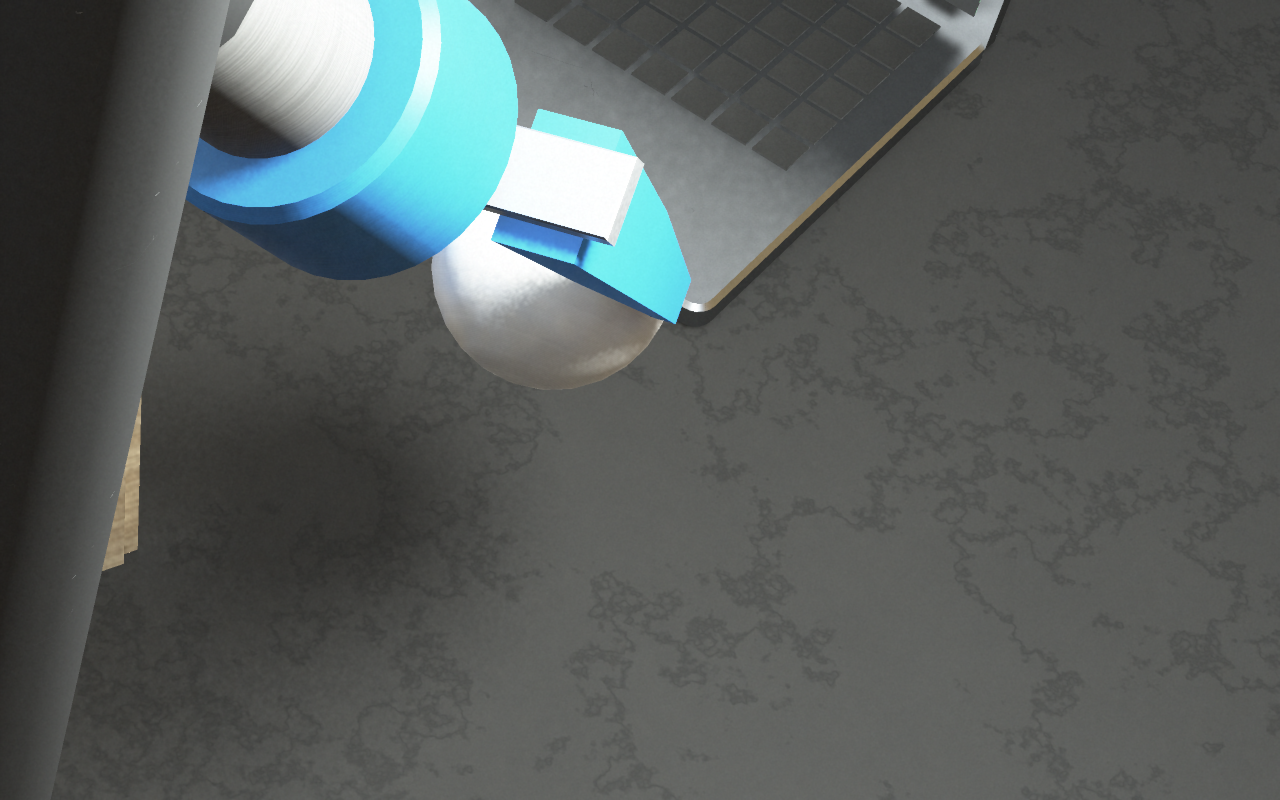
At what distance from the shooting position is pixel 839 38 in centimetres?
112.1

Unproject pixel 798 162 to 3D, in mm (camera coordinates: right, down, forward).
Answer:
(60, -90, 1073)

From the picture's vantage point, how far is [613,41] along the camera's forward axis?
110.0 cm

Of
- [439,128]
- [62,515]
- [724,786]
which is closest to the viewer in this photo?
[62,515]

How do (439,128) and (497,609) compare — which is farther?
(497,609)

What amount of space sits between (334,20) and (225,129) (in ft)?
0.11

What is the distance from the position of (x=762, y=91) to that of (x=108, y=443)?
24.98 inches

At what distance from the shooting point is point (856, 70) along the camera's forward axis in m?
1.11

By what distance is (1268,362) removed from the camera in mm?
1060

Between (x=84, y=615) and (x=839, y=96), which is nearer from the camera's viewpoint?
(x=84, y=615)

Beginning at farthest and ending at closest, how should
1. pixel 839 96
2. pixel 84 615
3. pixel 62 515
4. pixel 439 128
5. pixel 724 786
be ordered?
1. pixel 839 96
2. pixel 724 786
3. pixel 439 128
4. pixel 84 615
5. pixel 62 515

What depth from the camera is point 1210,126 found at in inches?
44.84

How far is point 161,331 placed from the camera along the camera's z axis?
0.99m

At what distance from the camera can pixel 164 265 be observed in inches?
18.67

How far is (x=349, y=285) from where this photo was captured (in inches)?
40.00

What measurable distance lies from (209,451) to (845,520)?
218 millimetres

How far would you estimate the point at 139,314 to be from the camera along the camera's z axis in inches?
18.62

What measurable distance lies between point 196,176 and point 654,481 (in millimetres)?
377

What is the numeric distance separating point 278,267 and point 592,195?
1.268 feet

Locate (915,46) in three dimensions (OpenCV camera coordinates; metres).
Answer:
(0.109, -0.140, 1.125)

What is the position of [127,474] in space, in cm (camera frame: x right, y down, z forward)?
(-16.1, 2.3, 89.5)

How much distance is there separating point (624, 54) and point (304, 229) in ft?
1.60

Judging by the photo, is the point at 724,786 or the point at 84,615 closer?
the point at 84,615
